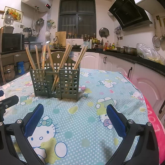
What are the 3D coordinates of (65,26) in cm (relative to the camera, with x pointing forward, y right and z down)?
(191.6, -48.2, -174.8)

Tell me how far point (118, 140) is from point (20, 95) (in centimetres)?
37.1

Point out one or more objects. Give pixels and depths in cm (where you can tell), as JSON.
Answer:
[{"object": "dark counter", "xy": [152, 63]}, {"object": "chopsticks", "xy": [63, 61], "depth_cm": 23.5}]

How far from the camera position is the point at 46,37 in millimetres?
1673

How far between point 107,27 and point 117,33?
39.9 centimetres

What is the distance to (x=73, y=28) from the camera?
76.16 inches

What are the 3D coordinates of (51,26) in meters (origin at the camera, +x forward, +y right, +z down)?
(1.721, -0.864, -1.642)

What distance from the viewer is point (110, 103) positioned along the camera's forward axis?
248 millimetres

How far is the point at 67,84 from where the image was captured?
0.25 meters

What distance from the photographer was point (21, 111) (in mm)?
176

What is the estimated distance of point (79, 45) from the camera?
5.327 feet

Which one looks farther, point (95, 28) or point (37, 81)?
point (95, 28)

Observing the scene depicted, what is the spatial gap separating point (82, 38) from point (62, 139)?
2277 mm

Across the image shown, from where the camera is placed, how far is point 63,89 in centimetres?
25.7

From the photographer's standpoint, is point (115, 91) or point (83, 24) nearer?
point (115, 91)

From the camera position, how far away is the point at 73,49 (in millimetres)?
1550

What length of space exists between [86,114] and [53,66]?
8.36 inches
